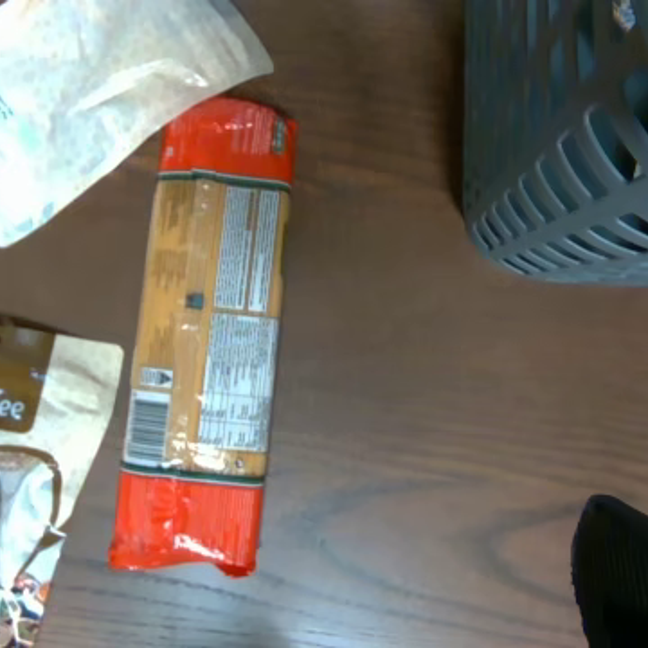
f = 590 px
The physical width of the packet seen at (189, 515) comes out to 8.3 cm.
Lengthwise, the packet seen at (189, 515) comes in at around 27.7 cm.
In camera coordinates, the packet seen at (189, 515) has a depth of 34.1 cm.
